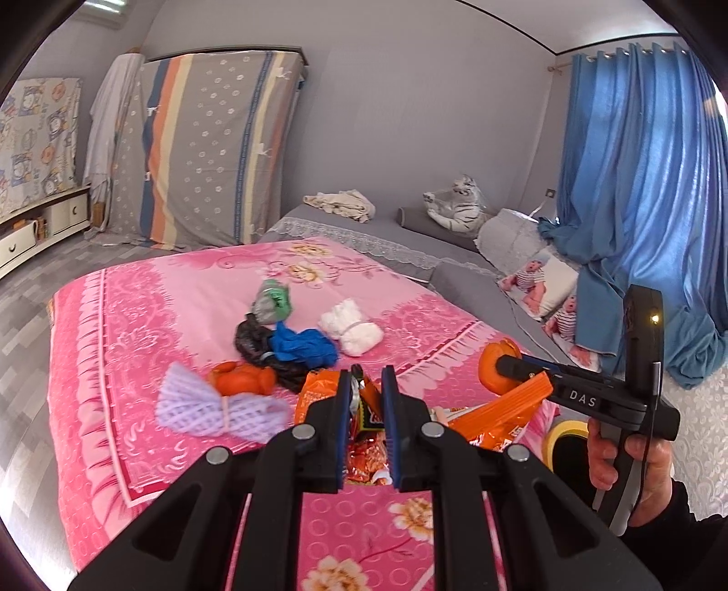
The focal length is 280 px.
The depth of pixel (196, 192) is 1707 mm.
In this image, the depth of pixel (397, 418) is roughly 85 mm.
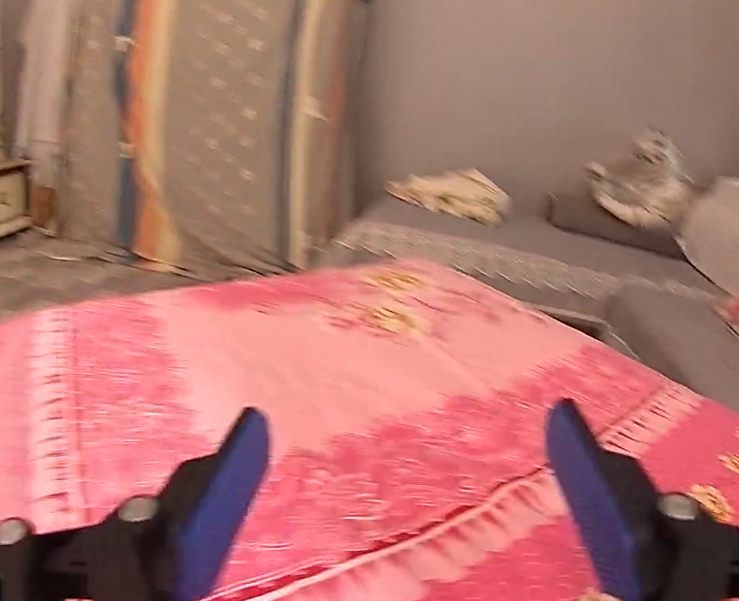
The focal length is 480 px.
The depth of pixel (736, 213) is 1680 mm.
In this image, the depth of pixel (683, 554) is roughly 59 mm.
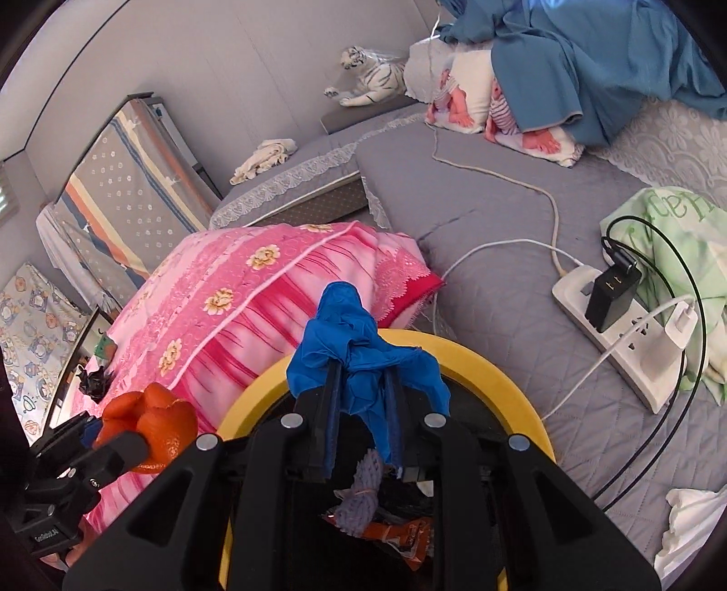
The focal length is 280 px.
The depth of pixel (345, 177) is 1357 mm.
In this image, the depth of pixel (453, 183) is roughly 586 mm.
